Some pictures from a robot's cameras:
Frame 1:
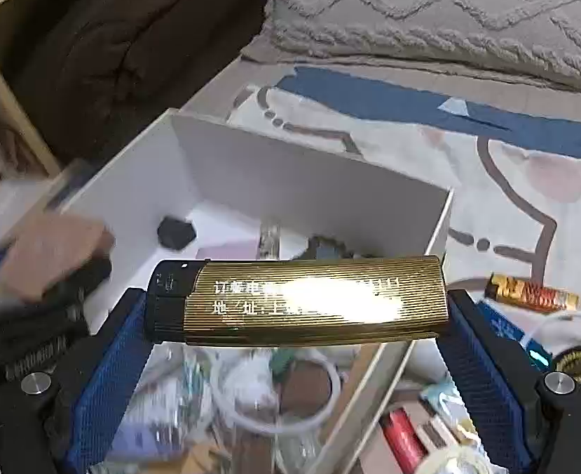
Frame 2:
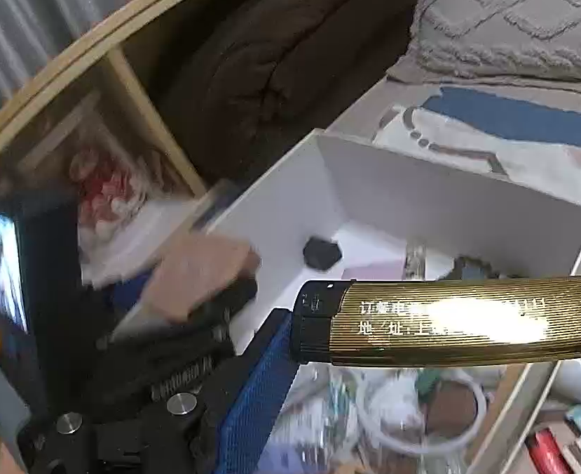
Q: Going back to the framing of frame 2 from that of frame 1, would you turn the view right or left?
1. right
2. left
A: 2
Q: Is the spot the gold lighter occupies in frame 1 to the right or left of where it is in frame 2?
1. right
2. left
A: 2
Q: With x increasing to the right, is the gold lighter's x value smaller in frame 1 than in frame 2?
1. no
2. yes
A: 2
